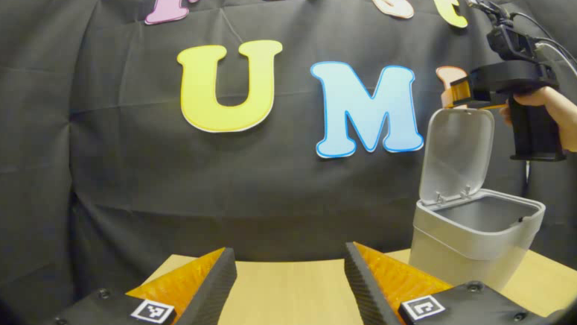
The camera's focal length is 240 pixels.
Prompt: How far back from the lens is the spot at (334, 6)? Measure in cm. Number only.
Response: 67.7

Prompt: Work out how far the spot at (459, 165) is from the camera's viewpoint. Measure in cm. Number only.
Response: 42.9

Prompt: Need depth of the spot at (255, 319) from the camera. Measure in cm. Number only.
Response: 44.1

Prompt: How far off is the spot at (182, 85) from whoever took this picture? Measure in cm. Number only.
Response: 66.7

